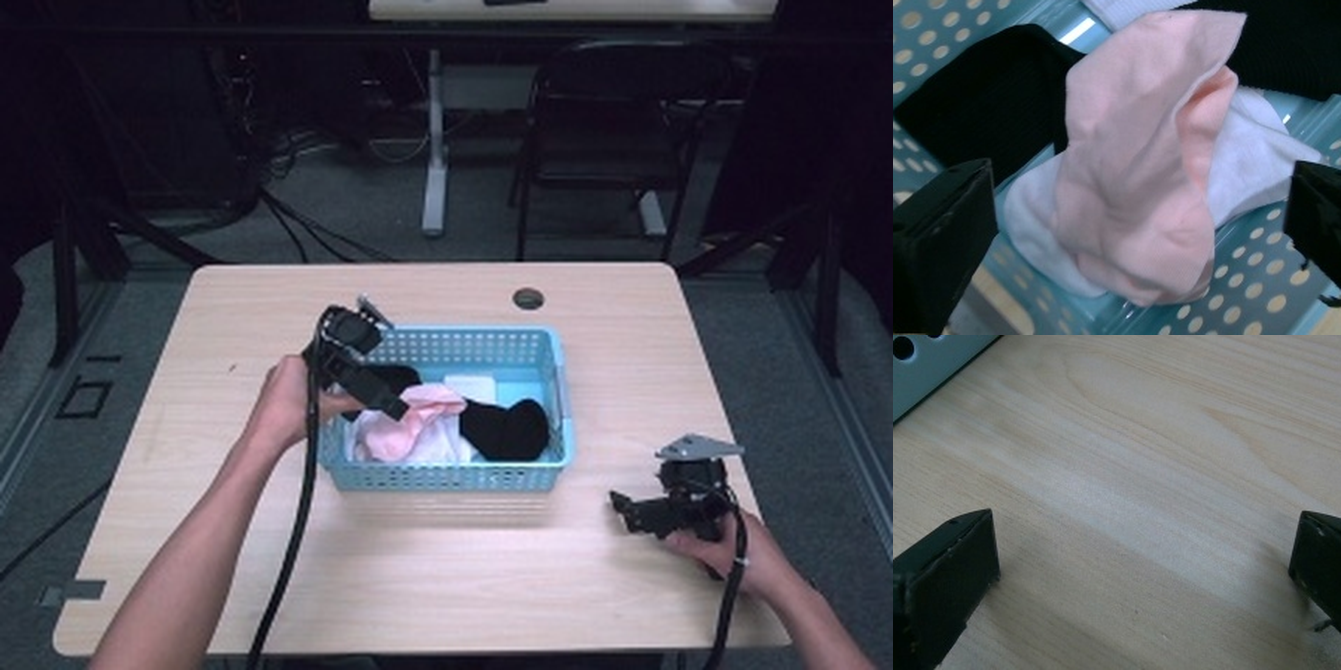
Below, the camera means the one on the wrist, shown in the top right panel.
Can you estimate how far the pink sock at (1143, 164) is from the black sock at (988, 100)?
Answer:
Approximately 102 mm.
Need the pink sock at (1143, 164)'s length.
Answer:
close to 145 mm
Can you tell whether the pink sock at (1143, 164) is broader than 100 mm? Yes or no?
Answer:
no
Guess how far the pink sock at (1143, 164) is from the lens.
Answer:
Estimated at 149 mm.
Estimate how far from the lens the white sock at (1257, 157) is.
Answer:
Maybe 174 mm.
